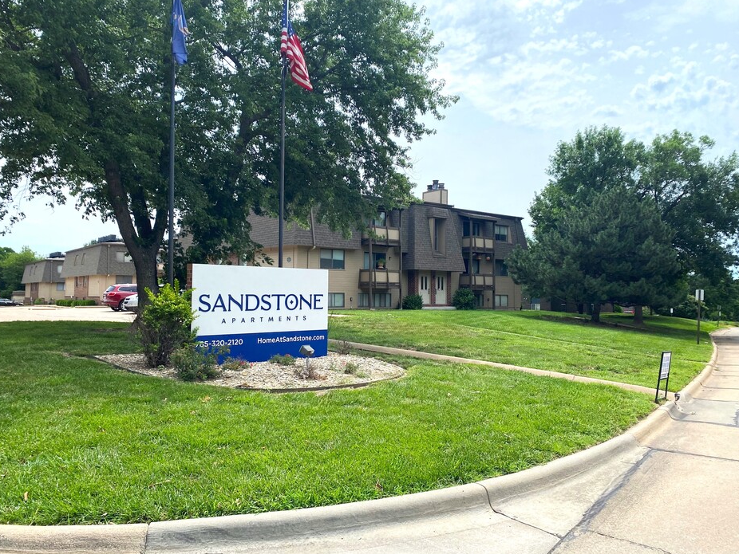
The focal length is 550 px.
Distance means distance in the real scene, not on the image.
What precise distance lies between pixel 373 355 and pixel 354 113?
8791mm

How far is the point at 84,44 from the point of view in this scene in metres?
13.2

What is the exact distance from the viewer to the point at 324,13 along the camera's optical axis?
16.5 meters

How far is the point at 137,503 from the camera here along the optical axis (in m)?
4.20

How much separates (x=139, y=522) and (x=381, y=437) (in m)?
2.70

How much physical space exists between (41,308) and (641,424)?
4409cm

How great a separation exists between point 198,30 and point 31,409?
38.0 ft

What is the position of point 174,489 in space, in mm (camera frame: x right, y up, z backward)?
(-1581, -1720, -4465)

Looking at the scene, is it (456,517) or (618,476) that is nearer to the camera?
(456,517)

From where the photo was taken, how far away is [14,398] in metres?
7.00

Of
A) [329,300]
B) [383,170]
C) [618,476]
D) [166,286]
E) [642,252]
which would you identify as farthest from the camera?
[329,300]

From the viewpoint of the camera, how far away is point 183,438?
18.4ft

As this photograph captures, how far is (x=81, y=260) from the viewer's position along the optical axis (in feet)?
182

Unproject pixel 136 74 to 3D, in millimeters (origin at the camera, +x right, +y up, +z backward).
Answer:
(-6116, 5330, -14488)

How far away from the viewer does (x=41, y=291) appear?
66.9 metres

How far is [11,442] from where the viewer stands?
17.6ft

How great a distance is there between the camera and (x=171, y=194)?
11379 mm

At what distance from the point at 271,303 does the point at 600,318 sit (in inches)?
1304

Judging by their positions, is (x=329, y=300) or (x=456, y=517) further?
(x=329, y=300)

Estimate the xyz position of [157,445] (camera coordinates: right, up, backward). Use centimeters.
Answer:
(-208, -166, -540)

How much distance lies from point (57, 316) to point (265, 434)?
82.5 ft

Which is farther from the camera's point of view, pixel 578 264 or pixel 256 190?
pixel 578 264

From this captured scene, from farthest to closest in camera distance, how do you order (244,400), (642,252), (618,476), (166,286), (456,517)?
(642,252) > (166,286) > (244,400) > (618,476) > (456,517)
